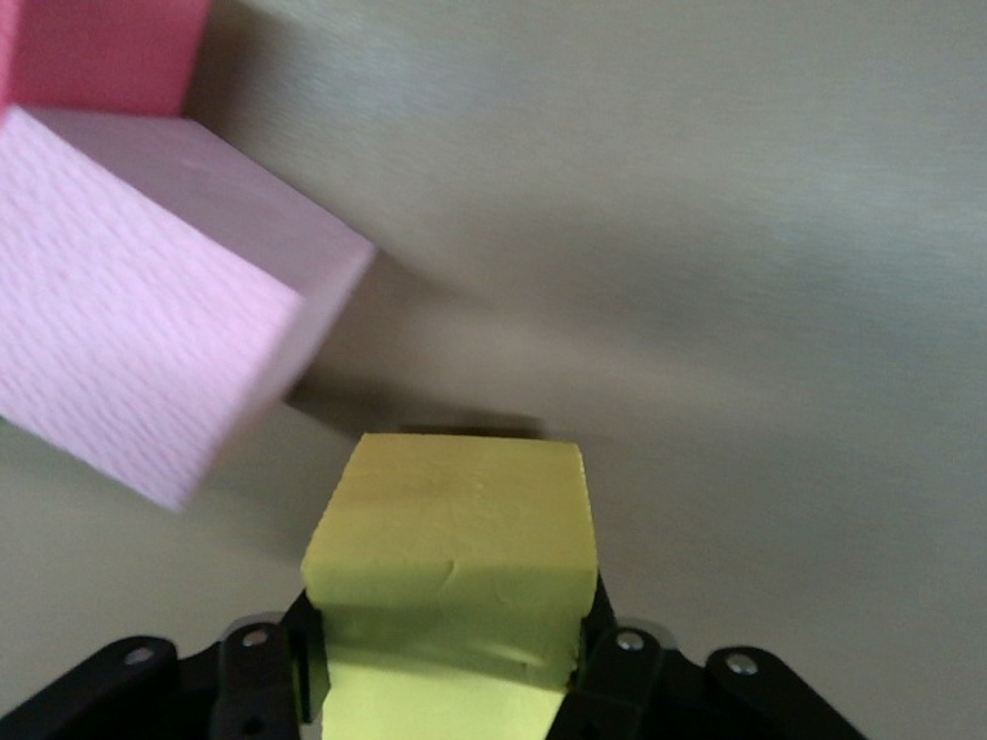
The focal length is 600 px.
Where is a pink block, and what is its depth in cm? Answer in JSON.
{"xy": [176, 284], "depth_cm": 11.3}
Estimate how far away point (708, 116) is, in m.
0.156
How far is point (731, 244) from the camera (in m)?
0.167
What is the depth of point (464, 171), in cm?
16.3
